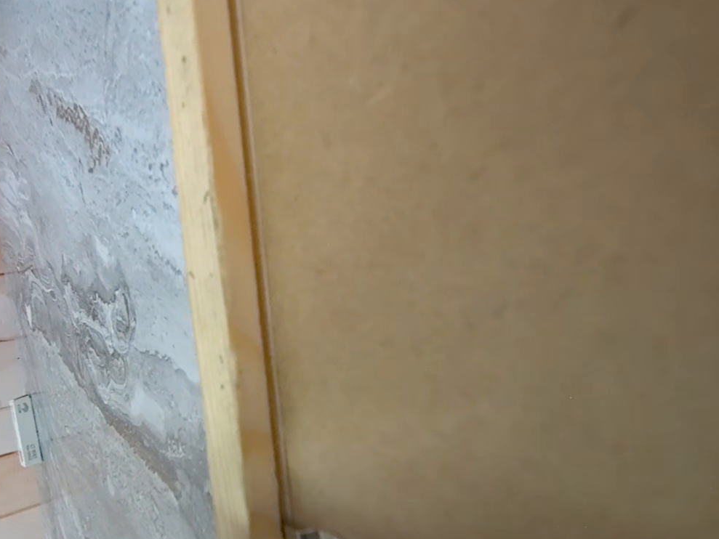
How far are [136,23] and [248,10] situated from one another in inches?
2.94

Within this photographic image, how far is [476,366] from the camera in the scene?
0.225 ft

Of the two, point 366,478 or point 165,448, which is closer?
point 366,478

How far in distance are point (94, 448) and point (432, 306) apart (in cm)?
23.1

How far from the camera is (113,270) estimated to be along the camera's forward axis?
178 millimetres

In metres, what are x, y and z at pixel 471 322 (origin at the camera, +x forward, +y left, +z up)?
(0.068, -0.013, -0.007)

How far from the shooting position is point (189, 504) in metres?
0.149

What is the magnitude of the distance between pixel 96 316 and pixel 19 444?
0.253 meters

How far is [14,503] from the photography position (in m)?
0.444

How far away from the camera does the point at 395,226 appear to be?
0.073 m

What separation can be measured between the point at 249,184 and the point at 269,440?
48 millimetres

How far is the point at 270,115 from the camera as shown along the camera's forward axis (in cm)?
8.6

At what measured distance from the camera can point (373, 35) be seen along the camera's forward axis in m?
0.071

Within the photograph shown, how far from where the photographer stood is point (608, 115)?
2.30 inches

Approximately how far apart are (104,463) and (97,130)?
0.154 m

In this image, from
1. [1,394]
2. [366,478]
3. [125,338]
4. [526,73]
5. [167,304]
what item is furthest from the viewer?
[1,394]

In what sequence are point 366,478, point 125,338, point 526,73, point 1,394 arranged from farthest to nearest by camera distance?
point 1,394, point 125,338, point 366,478, point 526,73

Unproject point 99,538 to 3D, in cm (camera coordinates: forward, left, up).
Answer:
(24.3, 14.9, -14.7)

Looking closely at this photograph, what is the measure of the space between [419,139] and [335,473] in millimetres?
54

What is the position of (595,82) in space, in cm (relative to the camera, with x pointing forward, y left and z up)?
(5.9, -2.2, 1.7)

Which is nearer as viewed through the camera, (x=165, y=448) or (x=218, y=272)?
(x=218, y=272)

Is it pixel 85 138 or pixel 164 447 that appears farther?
pixel 85 138

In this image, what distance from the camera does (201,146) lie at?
0.089 meters
